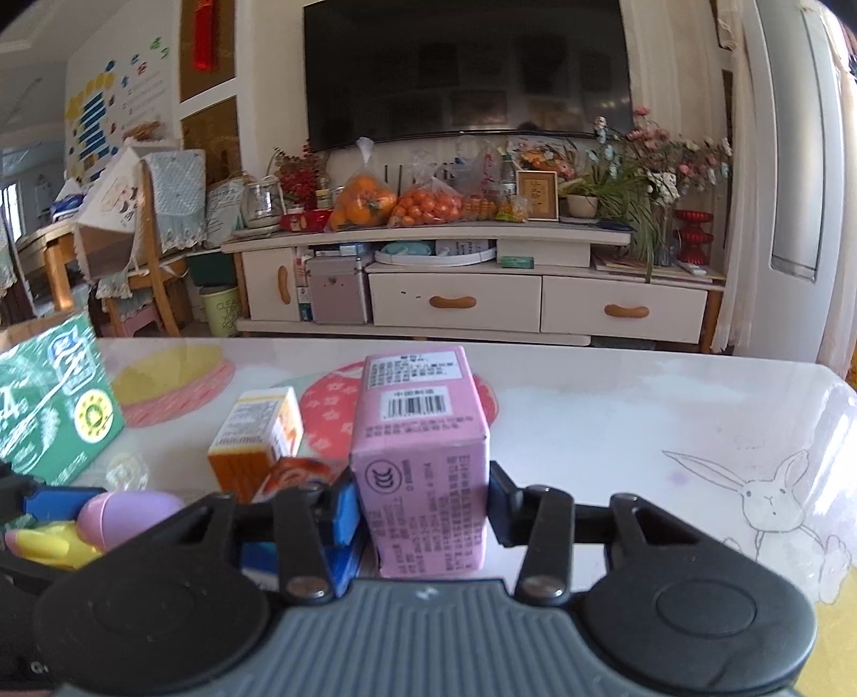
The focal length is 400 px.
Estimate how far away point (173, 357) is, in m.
0.39
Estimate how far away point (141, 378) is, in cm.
34.8
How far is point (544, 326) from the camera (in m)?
1.15
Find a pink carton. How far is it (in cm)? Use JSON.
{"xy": [422, 456], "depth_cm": 10.4}
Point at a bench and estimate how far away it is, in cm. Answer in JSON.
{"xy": [642, 407], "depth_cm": 24.8}
